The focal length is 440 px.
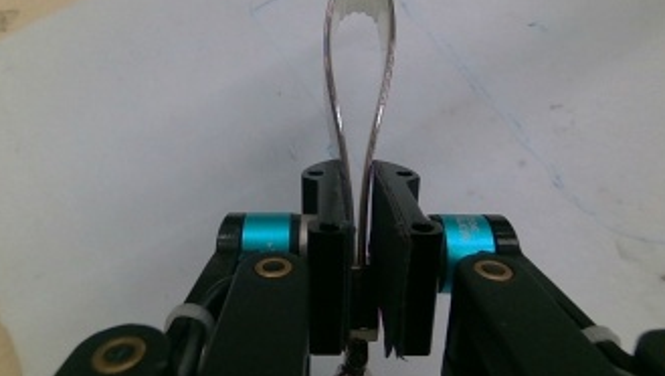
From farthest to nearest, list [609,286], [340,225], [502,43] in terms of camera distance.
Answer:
[502,43], [609,286], [340,225]

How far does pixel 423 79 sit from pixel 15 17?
0.627 ft

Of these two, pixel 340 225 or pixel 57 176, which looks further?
pixel 57 176

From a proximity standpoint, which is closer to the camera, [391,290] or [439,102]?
[391,290]

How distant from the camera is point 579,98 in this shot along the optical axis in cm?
16.3

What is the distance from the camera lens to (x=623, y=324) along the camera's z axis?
0.140 meters

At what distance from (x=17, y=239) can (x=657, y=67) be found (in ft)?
0.790

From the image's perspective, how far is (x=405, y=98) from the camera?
0.537 feet

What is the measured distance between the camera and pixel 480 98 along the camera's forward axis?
0.536 feet

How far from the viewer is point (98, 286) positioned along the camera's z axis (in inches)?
5.70

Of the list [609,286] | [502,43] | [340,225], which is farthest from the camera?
[502,43]

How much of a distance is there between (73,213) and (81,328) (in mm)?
40

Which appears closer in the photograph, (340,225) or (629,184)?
(340,225)

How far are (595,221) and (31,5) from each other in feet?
0.841

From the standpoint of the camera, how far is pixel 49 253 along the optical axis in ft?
0.486

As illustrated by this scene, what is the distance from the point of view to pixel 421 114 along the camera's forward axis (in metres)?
0.162

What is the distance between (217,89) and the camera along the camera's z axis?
0.166 m

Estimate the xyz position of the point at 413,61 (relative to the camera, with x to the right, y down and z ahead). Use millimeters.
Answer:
(31, -48, 168)

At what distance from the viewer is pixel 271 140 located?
0.159 metres

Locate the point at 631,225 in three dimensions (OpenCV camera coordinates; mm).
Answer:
(99, 12, 149)

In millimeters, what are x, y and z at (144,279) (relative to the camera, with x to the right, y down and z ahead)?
(-63, 31, 145)

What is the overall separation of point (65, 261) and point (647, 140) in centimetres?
20.7

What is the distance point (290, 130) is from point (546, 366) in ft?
0.403
